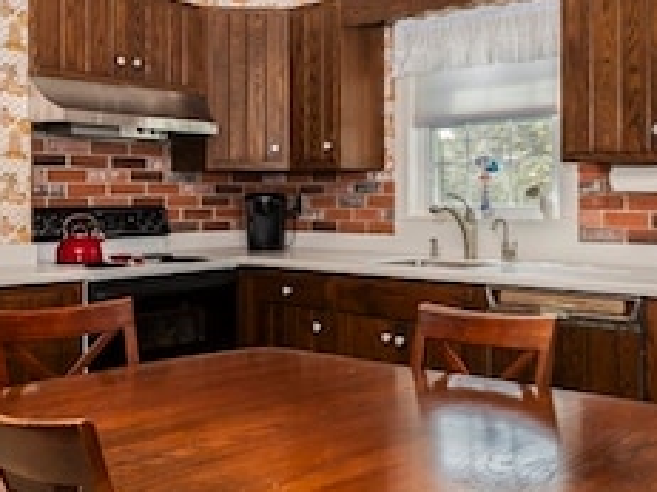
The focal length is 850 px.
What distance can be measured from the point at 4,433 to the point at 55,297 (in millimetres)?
2193

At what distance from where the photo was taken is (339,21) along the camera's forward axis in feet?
13.5

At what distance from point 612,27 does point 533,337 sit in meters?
1.48

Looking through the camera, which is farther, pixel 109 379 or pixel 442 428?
pixel 109 379

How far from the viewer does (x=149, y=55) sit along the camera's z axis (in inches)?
162

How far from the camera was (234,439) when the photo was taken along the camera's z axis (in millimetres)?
1615

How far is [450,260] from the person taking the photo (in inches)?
152

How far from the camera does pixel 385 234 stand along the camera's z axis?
4.27 m

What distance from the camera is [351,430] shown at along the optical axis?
5.42 feet

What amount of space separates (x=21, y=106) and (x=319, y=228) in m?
1.62

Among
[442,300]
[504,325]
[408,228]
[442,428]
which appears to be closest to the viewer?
[442,428]

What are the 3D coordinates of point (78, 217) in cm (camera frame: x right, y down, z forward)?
(-115, -15, 408)

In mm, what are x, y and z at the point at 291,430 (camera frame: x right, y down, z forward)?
(-62, 340, 1660)

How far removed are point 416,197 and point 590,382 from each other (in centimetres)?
157

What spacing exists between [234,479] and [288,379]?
69cm

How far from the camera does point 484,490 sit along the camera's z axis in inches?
51.4

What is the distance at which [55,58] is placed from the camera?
3.79 meters

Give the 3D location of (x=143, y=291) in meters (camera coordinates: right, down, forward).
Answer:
(-0.74, 0.17, 3.61)

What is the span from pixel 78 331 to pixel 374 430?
1030mm

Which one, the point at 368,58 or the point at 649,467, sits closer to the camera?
the point at 649,467

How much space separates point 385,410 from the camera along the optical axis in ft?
5.87

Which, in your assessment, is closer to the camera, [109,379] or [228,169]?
[109,379]

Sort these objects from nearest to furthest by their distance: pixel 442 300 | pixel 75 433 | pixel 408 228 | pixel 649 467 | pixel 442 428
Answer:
1. pixel 75 433
2. pixel 649 467
3. pixel 442 428
4. pixel 442 300
5. pixel 408 228
